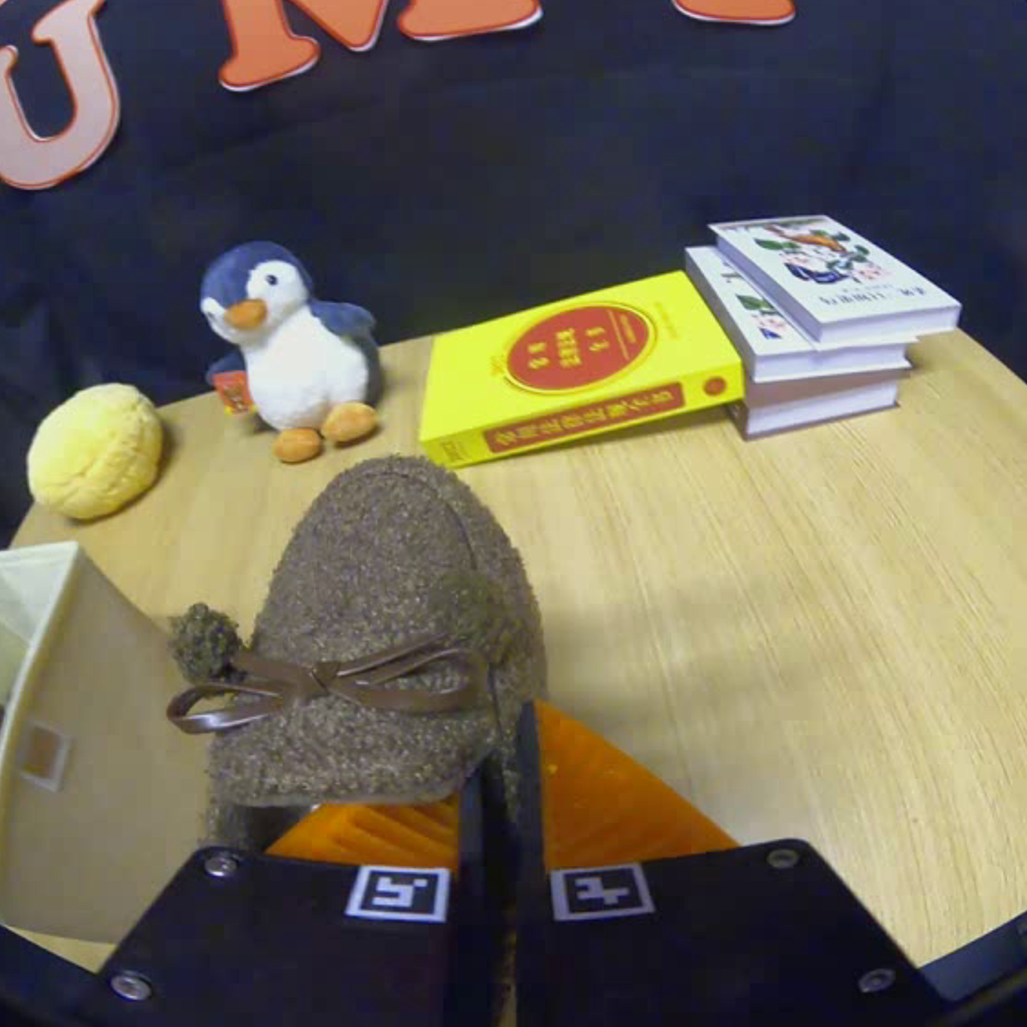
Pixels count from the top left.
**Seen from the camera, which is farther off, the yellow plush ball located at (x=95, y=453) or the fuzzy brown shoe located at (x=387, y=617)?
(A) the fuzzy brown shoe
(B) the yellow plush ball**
B

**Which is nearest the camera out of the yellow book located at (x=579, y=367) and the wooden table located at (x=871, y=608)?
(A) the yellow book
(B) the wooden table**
B

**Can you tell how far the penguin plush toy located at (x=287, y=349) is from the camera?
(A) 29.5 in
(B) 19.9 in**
B

